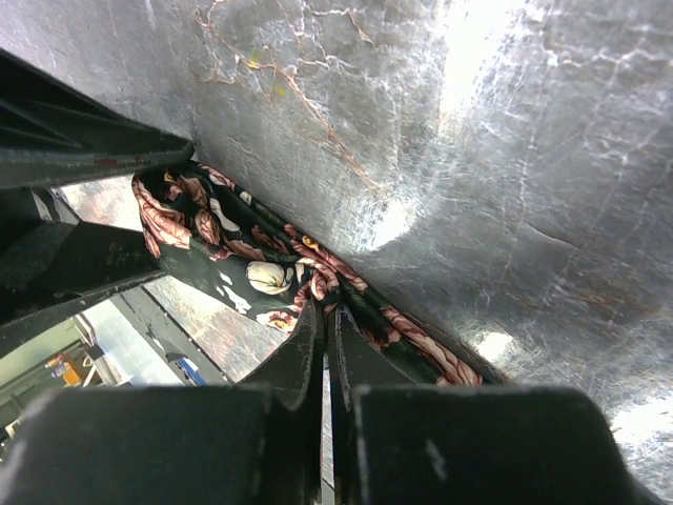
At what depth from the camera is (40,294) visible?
0.545 ft

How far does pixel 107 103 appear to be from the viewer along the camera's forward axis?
205 mm

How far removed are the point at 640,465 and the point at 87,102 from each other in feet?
0.695

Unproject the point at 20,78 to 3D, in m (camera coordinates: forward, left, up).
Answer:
(0.149, 0.115, 0.064)

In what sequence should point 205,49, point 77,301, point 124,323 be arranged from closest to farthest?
point 205,49 → point 77,301 → point 124,323

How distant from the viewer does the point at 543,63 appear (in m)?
0.072

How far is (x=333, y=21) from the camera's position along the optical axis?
0.096 m

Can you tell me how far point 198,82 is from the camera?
5.70 inches

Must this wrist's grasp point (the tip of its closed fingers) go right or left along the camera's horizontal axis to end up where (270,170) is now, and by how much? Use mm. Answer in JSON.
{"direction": "left", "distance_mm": 20}

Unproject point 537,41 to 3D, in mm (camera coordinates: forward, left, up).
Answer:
(71, -36, 37)

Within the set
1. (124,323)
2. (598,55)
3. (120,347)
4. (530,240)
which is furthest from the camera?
(120,347)

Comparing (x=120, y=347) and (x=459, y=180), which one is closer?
(x=459, y=180)

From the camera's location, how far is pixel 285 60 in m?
0.112

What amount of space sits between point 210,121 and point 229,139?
0.011 metres

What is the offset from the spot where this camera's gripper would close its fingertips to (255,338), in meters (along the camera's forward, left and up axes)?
(0.087, 0.044, -0.028)

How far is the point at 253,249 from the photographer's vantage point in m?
0.149

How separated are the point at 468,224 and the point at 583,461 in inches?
2.93

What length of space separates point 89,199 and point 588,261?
34.5 centimetres

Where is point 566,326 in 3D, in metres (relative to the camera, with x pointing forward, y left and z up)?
(0.096, -0.055, -0.017)

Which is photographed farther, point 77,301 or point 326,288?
point 77,301

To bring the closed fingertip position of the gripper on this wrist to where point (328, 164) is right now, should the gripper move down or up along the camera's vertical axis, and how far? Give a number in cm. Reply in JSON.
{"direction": "up", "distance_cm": 4.7}

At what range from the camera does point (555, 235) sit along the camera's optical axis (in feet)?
0.285

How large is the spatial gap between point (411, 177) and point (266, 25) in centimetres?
5.7

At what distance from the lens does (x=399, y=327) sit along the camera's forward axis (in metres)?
0.131

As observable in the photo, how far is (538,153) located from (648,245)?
1.03 inches

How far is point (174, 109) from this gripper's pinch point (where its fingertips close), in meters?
0.102

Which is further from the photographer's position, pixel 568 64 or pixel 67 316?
pixel 67 316
